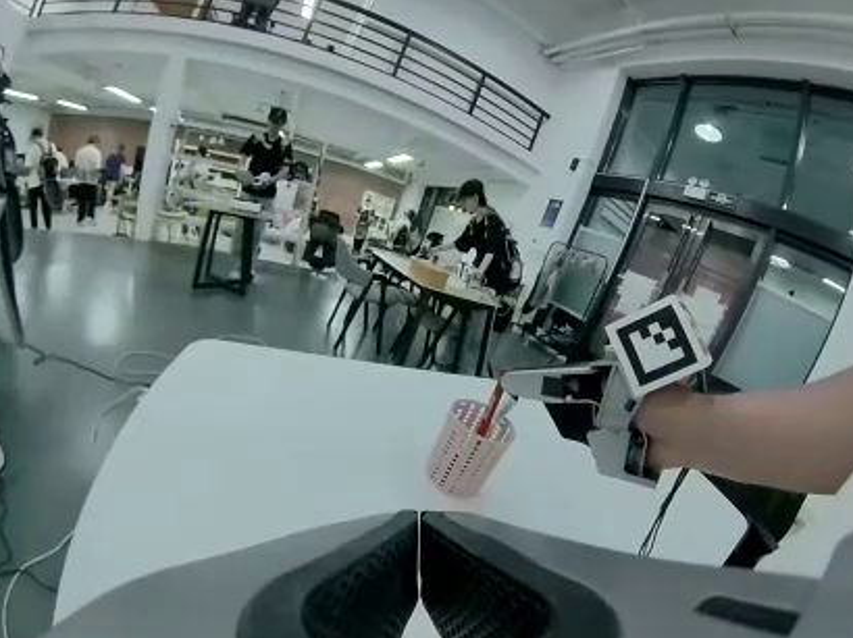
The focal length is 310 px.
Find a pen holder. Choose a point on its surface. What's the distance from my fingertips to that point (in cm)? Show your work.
Where the fingertips would meet: pixel (438, 505), depth ≈ 11.0 cm
Pen holder: pixel (467, 449), depth ≈ 36.7 cm
Forward = object depth - fingertip depth = 36.7 - 11.0 = 25.7 cm
Right of the fingertips ≈ 5.2 cm
Down from the fingertips ≈ 5.3 cm
Distance = sqrt(forward^2 + right^2 + down^2) = sqrt(25.7^2 + 5.2^2 + 5.3^2) = 26.8 cm
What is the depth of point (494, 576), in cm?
7.1
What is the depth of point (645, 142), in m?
3.33
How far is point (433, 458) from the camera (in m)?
0.41
